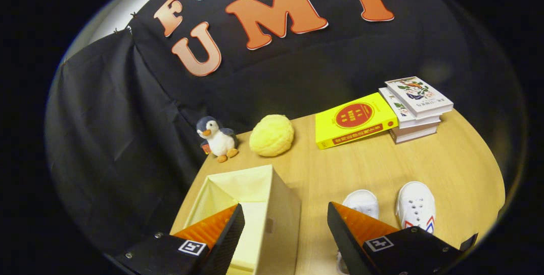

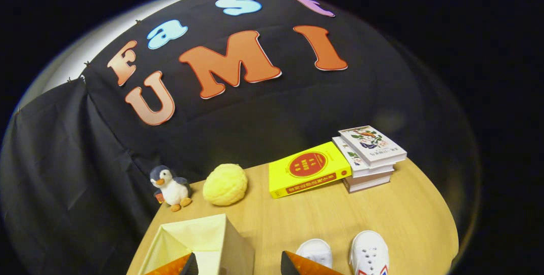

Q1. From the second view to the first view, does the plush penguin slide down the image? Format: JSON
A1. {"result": "no"}

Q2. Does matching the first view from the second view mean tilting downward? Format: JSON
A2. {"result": "yes"}

